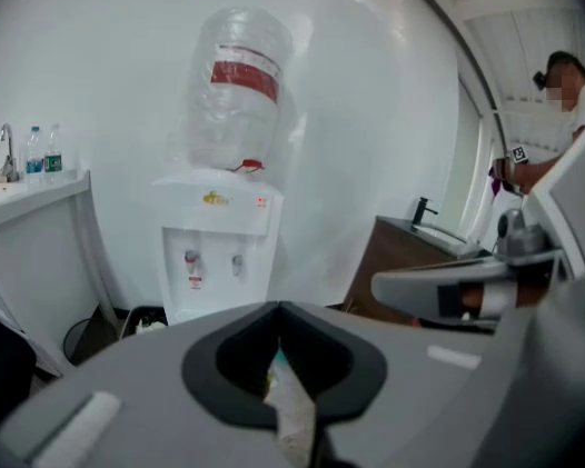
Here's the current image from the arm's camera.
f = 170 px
- proximity winner point column 316, row 137 vs point column 155, row 202: point column 155, row 202
- distance from camera to point column 270, row 238: 38.4 cm
- distant one of point column 192, row 317, point column 128, row 284: point column 128, row 284
- point column 247, row 301 camera distance: 46.6 cm
